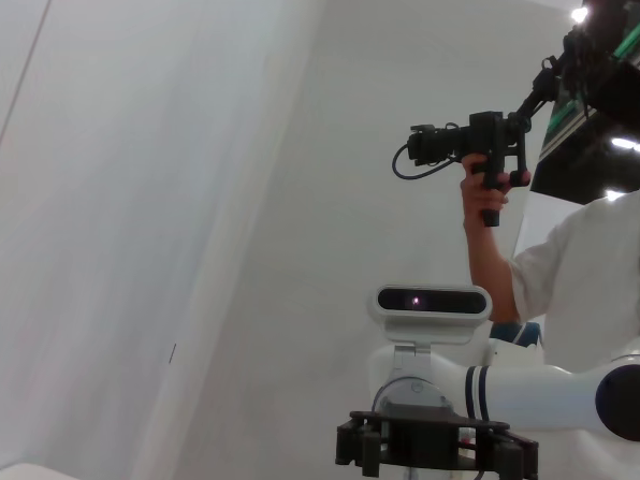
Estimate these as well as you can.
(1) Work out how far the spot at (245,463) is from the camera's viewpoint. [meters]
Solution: Around 1.49m.
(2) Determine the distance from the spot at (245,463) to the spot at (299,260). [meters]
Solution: Around 0.48m.
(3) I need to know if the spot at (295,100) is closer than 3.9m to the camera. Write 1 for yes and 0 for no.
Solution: 1
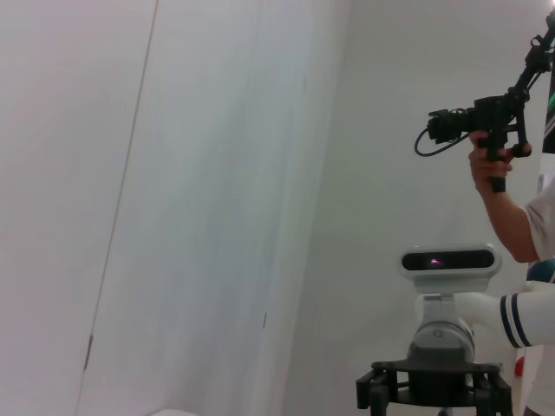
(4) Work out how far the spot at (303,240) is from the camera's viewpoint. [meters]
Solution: Around 1.56m.
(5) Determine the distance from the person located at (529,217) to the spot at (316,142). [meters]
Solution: Around 0.69m.
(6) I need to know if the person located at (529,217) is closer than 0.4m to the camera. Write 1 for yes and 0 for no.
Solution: 0
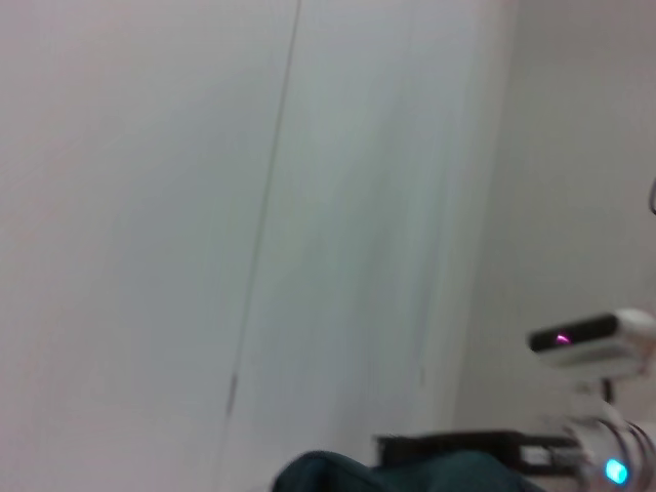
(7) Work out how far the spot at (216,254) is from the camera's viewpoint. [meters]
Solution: Around 0.63m.
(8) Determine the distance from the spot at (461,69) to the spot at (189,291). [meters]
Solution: Around 0.89m.
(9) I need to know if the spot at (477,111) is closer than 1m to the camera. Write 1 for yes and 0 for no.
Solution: 0
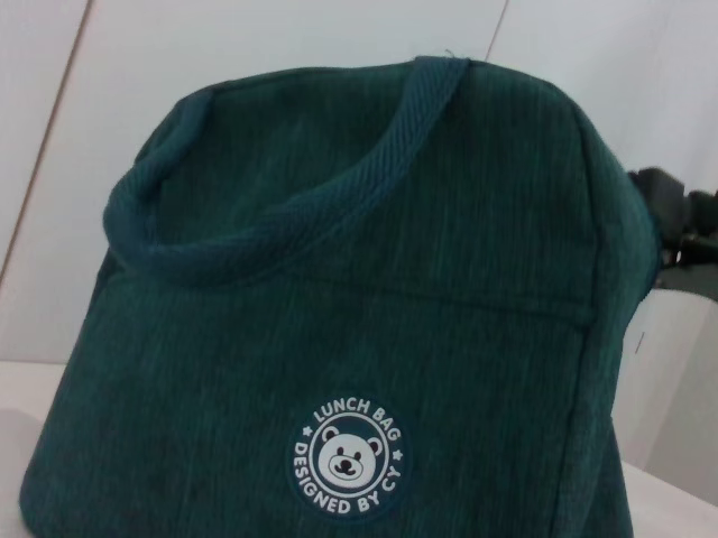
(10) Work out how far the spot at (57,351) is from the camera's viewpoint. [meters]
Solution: Around 0.45m.
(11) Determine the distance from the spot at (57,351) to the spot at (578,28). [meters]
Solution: Around 0.61m.
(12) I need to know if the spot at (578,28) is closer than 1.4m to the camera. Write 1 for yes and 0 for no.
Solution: 1
